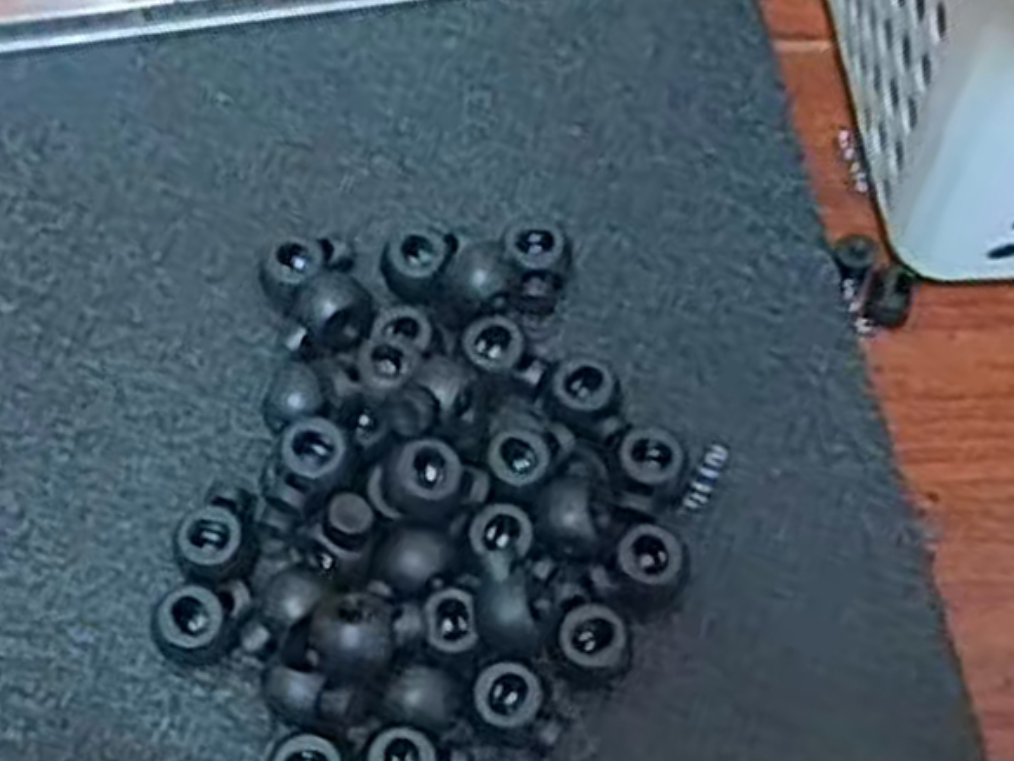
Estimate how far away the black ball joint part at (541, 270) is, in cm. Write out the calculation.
Opposite edges: (536, 224), (537, 318)
Real size ≈ 2.2 cm
Size in the image = √((537 - 536)² + (318 - 224)²) = 94 px
Focal length ≈ 1370 px
Depth = focal length · real size / size in the image = 1370 · 2.2 / 94 = 32.1 cm
